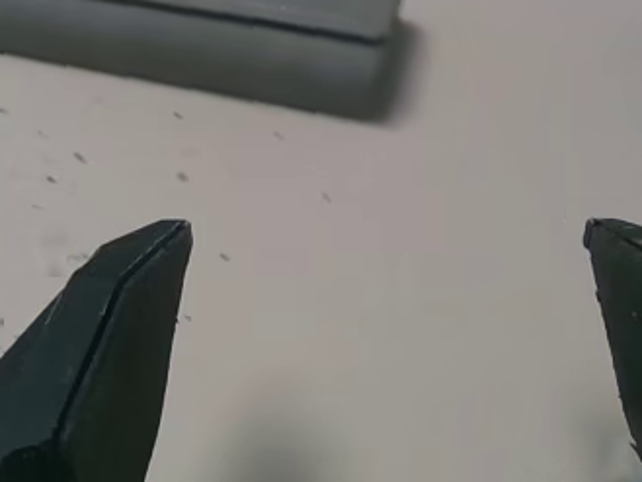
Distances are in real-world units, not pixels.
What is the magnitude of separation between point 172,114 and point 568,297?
0.401 ft

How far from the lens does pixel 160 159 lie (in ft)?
0.699

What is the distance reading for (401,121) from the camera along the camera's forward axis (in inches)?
9.13

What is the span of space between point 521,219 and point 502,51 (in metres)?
0.080

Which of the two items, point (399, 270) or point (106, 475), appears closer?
point (106, 475)

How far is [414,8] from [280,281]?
13.7 cm

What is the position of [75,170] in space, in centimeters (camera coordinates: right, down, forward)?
(-6.7, -1.9, 20.8)

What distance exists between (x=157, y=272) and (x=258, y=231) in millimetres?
91

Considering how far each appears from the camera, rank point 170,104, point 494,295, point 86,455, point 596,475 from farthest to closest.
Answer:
point 170,104, point 494,295, point 596,475, point 86,455

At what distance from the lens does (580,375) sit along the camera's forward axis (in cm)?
17.7

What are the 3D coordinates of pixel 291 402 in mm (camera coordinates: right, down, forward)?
(-6, 34, 166)

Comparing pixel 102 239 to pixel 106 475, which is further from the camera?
pixel 102 239

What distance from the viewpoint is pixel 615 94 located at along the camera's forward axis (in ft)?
0.817

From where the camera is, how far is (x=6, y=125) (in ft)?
0.714

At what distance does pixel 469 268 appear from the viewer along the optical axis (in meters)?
0.196

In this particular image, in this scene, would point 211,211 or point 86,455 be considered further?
point 211,211

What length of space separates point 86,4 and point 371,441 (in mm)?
153

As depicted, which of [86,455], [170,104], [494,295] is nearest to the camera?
[86,455]

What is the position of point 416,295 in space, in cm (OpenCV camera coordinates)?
(2.3, 1.3, 18.8)

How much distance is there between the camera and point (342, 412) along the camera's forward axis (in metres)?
0.166

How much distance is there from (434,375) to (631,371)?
0.068 meters

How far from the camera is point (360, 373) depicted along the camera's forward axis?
17.3 centimetres

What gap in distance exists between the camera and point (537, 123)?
0.236 m
